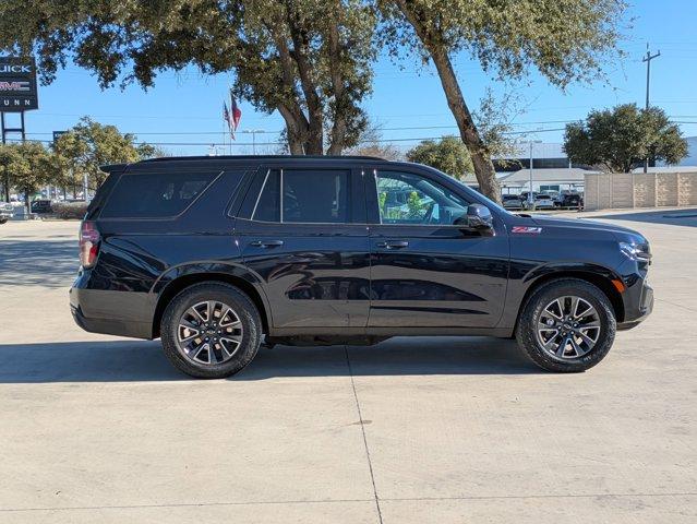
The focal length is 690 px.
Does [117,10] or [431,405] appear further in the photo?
[117,10]

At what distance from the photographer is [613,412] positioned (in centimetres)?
523

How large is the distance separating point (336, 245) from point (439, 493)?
8.74 ft

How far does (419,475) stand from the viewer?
4.14 metres

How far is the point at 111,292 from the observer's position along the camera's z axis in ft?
20.0

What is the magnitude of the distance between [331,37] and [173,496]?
1241 cm

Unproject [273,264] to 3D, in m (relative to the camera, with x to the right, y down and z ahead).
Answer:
(-0.66, 0.02, 6.03)

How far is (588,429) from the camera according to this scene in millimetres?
4863

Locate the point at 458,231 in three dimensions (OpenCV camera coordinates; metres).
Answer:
(0.97, -0.26, 6.08)

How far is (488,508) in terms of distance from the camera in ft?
12.2

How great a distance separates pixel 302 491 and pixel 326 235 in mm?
2621

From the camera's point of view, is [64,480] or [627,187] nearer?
[64,480]

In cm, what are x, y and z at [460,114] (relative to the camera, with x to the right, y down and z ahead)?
(217, -286, 1331)

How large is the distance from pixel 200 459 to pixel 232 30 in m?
10.4

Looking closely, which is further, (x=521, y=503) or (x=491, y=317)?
(x=491, y=317)

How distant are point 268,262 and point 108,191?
5.27 feet

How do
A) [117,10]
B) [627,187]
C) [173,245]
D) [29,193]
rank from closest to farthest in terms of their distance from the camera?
[173,245] → [117,10] → [627,187] → [29,193]

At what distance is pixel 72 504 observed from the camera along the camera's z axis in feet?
12.5

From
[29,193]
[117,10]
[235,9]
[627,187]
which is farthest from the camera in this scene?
[29,193]

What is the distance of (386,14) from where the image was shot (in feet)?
41.7

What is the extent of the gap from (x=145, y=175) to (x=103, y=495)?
3.15 meters

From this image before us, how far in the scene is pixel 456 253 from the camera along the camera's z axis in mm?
6047

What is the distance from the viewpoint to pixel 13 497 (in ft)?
12.8
